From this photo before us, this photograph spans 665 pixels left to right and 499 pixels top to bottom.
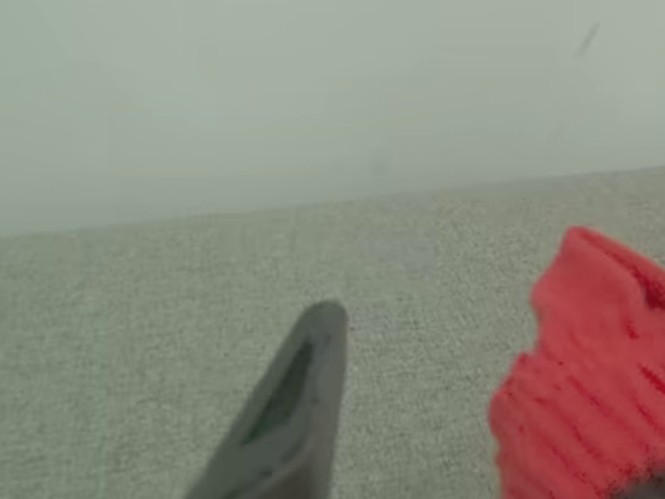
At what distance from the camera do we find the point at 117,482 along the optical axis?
0.661 ft

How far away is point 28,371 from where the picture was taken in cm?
23.9

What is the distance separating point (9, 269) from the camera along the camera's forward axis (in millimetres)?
287

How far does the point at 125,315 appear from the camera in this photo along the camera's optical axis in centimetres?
26.0

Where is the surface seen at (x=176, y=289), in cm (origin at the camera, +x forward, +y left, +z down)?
(27.1, 4.8, 1.3)

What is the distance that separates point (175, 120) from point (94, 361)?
246 millimetres

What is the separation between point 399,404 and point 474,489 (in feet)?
0.114

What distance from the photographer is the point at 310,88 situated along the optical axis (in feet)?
1.525

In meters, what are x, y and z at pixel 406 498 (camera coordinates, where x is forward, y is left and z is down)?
(0.192, -0.017, 0.059)

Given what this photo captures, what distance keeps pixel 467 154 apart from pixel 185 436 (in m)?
0.324

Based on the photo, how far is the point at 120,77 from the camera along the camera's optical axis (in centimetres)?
45.0

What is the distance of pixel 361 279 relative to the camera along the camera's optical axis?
27.2 cm

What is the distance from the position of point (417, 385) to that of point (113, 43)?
0.951 feet

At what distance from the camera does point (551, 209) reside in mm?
312

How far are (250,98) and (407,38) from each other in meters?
0.091

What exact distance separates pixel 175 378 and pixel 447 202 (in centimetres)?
13.5

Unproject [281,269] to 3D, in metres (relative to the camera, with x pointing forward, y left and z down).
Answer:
(0.280, 0.016, 0.007)

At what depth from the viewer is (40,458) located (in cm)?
21.0
